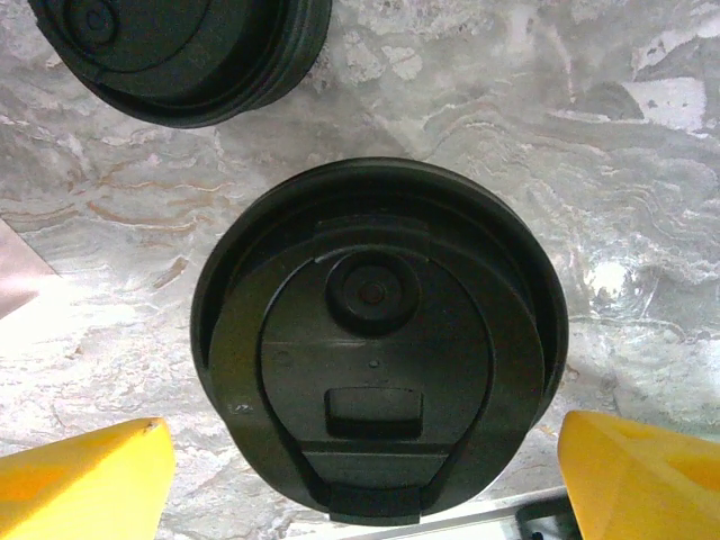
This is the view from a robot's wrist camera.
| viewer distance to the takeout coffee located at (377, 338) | 91 millimetres. |
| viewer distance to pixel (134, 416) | 258 millimetres. |
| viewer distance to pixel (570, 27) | 171 millimetres. |
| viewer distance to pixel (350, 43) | 177 millimetres. |
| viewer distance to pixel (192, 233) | 212 millimetres. |
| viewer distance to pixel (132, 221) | 211 millimetres. |
